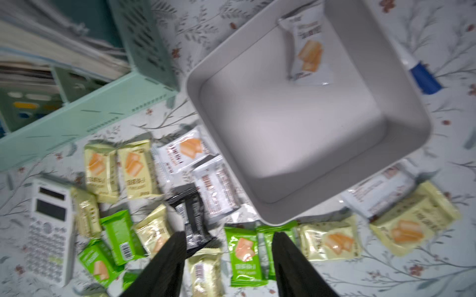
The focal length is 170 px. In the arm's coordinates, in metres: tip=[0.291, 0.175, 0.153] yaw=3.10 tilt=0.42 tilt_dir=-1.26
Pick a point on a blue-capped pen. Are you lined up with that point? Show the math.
Blue-capped pen: at (422, 76)
Going straight down, the gripper lands at: (244, 187)
Gap right in the picture ≈ 0.193 m
Gap up in the picture ≈ 0.116 m
Picture right, in the arm's axes = (cos(yaw), sin(yaw)) = (cos(3.10), sin(3.10)) = (-0.999, 0.042)
Picture up, in the arm's axes = (-sin(yaw), cos(yaw)) = (-0.042, -0.999)
Move = gap right * picture right + gap up * picture up = 0.193 * (-0.999, 0.042) + 0.116 * (-0.042, -0.999) = (-0.198, -0.108) m
Target = tip + move = (0.291, 0.175) + (-0.198, -0.108) = (0.093, 0.067) m
Length of the move = sqrt((-0.198)^2 + (-0.108)^2) = 0.226 m
Lined up (within 0.02 m)? 0.226 >= 0.02, so no
